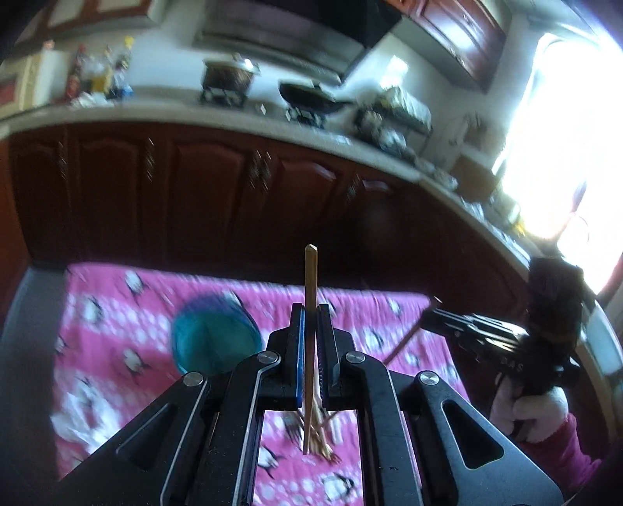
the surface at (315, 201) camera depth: 1.027 metres
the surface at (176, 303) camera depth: 0.374 metres
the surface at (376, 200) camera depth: 1.140 metres
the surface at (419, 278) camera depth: 1.105 metres
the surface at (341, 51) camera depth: 0.941 metres
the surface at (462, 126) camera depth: 1.315 metres
